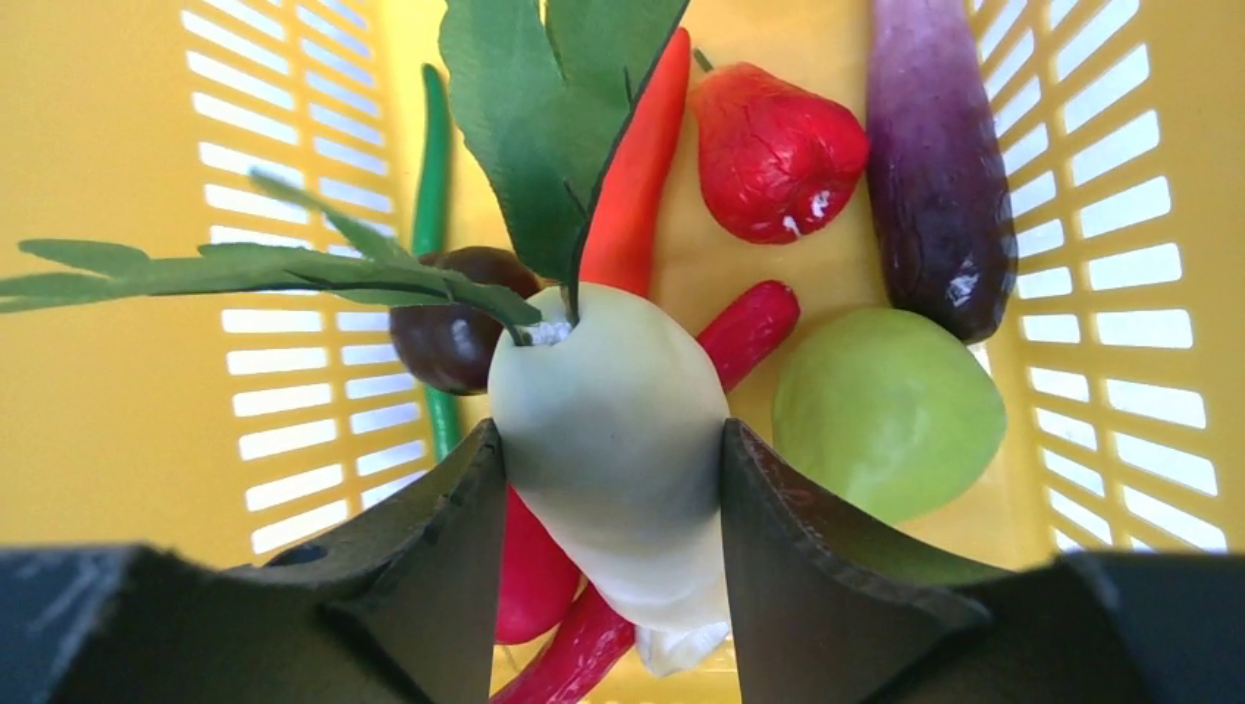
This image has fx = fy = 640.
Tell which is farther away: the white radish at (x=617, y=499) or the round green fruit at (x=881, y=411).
The round green fruit.
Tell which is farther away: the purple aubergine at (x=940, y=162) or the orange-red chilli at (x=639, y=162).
The orange-red chilli.
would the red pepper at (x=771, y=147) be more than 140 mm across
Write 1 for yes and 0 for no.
0
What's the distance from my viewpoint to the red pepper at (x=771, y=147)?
21.1 cm.
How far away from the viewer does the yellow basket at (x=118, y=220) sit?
19.4 cm.
